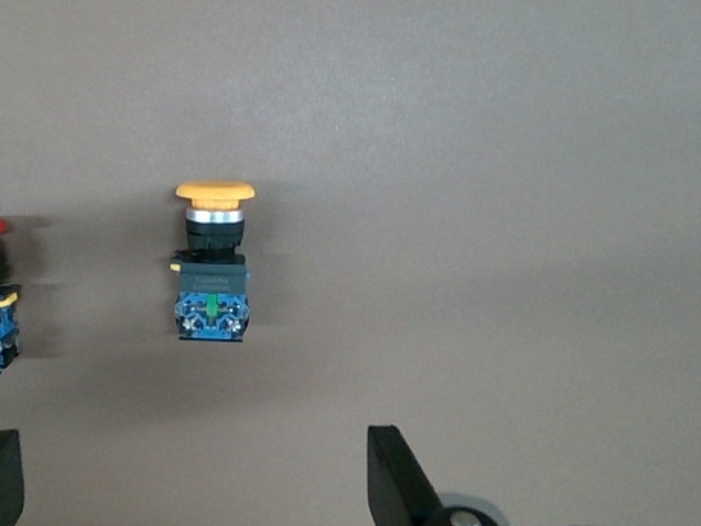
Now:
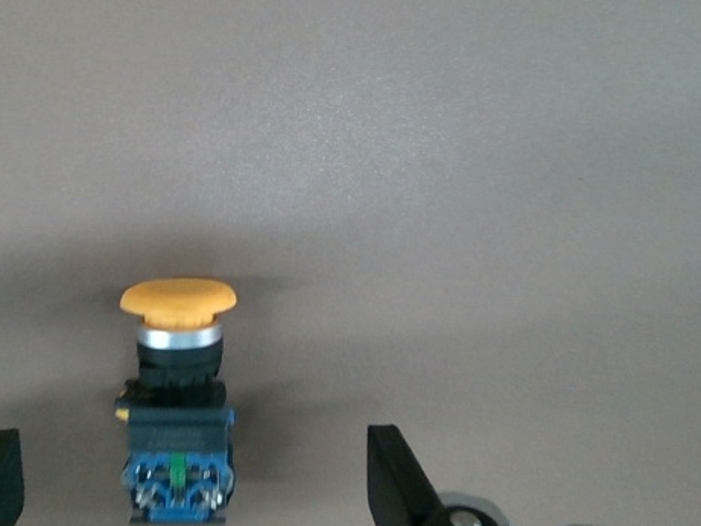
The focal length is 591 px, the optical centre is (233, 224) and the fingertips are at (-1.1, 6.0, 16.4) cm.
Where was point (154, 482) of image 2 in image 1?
[195, 313]
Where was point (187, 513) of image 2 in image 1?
[217, 334]
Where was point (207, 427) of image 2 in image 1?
[232, 277]
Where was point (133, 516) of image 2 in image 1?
[180, 335]
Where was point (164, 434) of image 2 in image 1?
[204, 280]
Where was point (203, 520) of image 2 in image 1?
[228, 339]
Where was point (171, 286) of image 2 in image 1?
[210, 182]
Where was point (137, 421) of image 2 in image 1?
[185, 272]
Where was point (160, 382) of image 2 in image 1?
[202, 245]
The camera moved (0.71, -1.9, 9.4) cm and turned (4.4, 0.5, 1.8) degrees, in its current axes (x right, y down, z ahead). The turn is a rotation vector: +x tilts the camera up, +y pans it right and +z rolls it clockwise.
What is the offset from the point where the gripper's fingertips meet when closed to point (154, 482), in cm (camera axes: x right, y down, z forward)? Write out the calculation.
Match in image 1: (195, 313)
Lens distortion: small
Without the rotation = (195, 313) rotated by (-4.4, -0.5, -1.8) degrees = (193, 361)
Disparity in y = 361 - 482 = -121 px
Pixels from centre = 361 - 224 = 137 px
Depth = (focal length · move down - pixels from centre · move ahead) / disparity = (591 · (-1.9) - 137 · 9.4) / (-121) = (-1122.9 - 1287.8) / (-121) = -2410.7 / (-121) = 19.9 cm
Right of the camera = (x - centre x) · depth / focal length = (154 - 233) · 19.9 / 591 = -2.7 cm
Down from the camera = (y - centre y) · depth / focal length = (482 - 224) · 19.9 / 591 = 8.7 cm
Offset = (right, down, depth) - fingertips = (-2.7, 8.7, 19.9) - (-1.1, 6.0, 16.4) = (-1.6, 2.7, 3.5) cm
Is that point where the fingertips would close? no
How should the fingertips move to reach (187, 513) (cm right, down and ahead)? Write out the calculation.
Match in image 1: (217, 334)
Lens distortion: small
Without the rotation = (217, 334) rotated by (-4.4, -0.5, -1.8) degrees = (216, 382)
Disparity in y = 382 - 513 = -131 px
Pixels from centre = 382 - 224 = 158 px
Depth = (focal length · move down - pixels from centre · move ahead) / disparity = (591 · (-1.9) - 158 · 9.4) / (-131) = (-1122.9 - 1485.2) / (-131) = -2608.1 / (-131) = 19.9 cm
Right of the camera = (x - centre x) · depth / focal length = (187 - 233) · 19.9 / 591 = -1.5 cm
Down from the camera = (y - centre y) · depth / focal length = (513 - 224) · 19.9 / 591 = 9.7 cm
Offset = (right, down, depth) - fingertips = (-1.5, 9.7, 19.9) - (-1.1, 6.0, 16.4) = (-0.4, 3.7, 3.5) cm
Is that point where the fingertips would close? no
